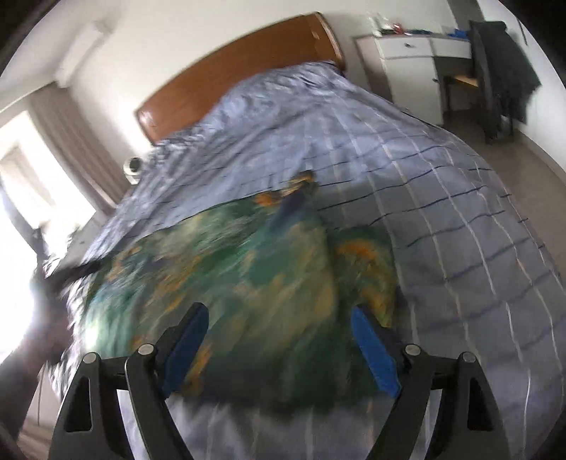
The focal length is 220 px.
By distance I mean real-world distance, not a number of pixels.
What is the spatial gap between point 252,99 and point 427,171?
1146 mm

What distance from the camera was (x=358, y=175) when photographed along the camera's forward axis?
29.2 centimetres

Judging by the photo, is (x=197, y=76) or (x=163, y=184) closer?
(x=163, y=184)

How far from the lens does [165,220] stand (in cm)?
51.4

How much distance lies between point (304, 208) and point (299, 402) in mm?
182

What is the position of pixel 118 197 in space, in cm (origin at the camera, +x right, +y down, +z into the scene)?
(-179.7, -52.6, 191.3)

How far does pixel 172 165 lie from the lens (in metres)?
0.99

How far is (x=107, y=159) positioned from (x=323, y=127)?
257.3 cm

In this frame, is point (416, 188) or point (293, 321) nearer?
point (293, 321)

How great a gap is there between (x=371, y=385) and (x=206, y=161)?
80.6 cm

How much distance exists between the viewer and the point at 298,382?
12.9 centimetres

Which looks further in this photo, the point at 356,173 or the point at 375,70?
the point at 375,70

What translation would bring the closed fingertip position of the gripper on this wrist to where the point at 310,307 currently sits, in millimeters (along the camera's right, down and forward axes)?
(23, 10, 25)

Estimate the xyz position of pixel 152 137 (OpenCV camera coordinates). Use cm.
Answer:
(-116.3, -99.3, 158.6)

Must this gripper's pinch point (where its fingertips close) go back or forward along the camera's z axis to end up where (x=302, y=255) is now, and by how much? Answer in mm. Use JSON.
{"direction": "forward", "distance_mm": 57}

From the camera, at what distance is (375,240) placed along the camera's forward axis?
18.2 centimetres

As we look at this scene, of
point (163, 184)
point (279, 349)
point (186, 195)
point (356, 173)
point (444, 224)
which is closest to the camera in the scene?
point (279, 349)

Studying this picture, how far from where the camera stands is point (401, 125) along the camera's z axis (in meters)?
0.34

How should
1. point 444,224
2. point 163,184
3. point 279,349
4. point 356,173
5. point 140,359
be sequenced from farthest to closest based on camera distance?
1. point 163,184
2. point 356,173
3. point 444,224
4. point 279,349
5. point 140,359

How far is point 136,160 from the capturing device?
1.80m

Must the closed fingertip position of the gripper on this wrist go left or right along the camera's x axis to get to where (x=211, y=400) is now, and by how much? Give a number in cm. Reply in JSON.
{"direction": "left", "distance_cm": 5.7}

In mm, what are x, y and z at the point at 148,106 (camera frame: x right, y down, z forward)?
(-1149, -1220, 1377)

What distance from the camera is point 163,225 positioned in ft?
1.65

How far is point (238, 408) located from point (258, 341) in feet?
0.20

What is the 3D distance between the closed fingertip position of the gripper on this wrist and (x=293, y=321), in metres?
0.03

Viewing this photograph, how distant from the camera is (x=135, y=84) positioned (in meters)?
1.27

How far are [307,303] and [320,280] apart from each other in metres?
0.02
